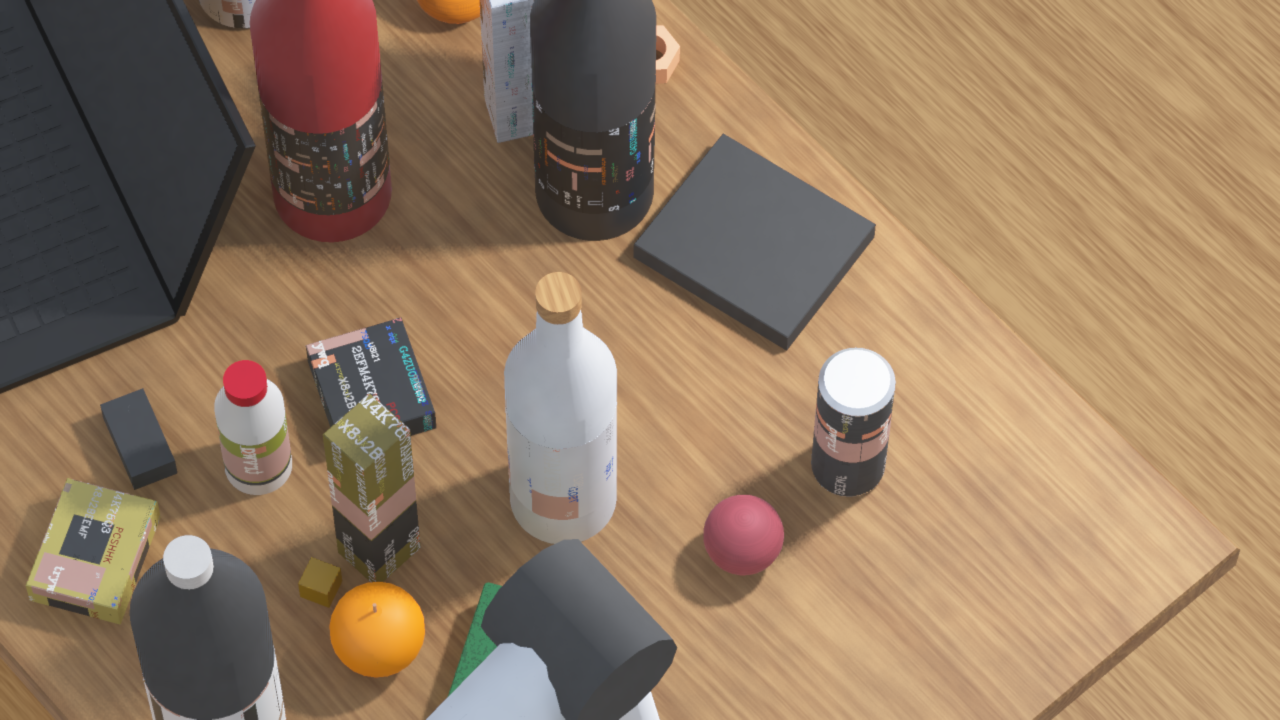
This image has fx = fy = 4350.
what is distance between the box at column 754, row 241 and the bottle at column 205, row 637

approximately 0.60 m

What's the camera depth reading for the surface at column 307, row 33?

approximately 2.97 m

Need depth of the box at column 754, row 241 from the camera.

approximately 3.17 m

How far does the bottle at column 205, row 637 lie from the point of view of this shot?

approximately 2.76 m

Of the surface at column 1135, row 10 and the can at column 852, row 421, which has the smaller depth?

the can at column 852, row 421

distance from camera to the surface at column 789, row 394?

approximately 3.14 m

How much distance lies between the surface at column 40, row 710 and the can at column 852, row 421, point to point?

approximately 1.18 m

